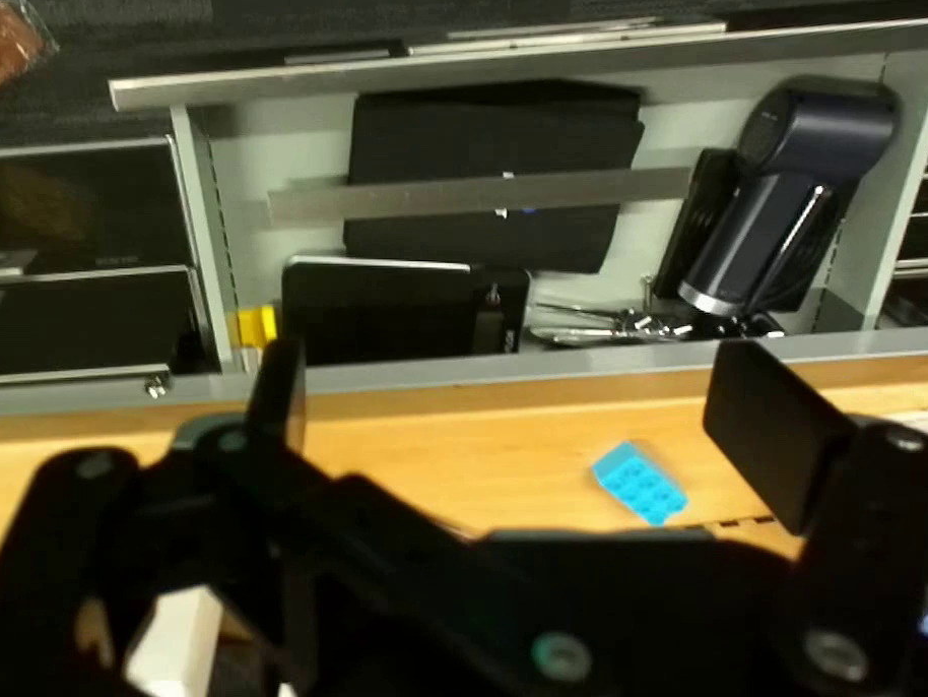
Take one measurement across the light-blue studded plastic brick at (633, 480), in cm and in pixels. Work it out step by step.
True size ≈ 7.0 cm
Edge pixels: (606, 455), (671, 515)
Size in pixels = √((671 − 606)² + (515 − 455)²) = 88 px
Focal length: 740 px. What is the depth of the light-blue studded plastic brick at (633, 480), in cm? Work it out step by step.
Depth = focal length × true size ÷ size in pixels = 740 × 7.0 ÷ 88 = 58.9 cm
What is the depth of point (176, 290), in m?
0.727
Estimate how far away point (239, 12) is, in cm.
123.0
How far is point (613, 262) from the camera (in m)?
0.644
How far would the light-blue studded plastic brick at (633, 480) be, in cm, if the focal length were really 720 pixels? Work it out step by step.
Depth = focal length × true size ÷ size in pixels = 720 × 7.0 ÷ 88 = 57.3 cm
